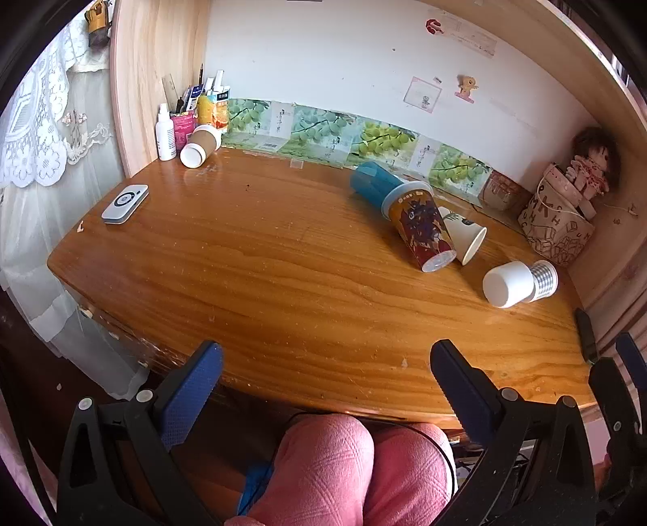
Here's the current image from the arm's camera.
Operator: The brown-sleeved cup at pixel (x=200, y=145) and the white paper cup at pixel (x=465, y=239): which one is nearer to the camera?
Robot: The white paper cup.
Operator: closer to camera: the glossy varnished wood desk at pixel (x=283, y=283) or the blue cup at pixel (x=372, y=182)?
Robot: The glossy varnished wood desk.
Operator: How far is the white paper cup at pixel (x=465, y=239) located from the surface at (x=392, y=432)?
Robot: 307 mm.
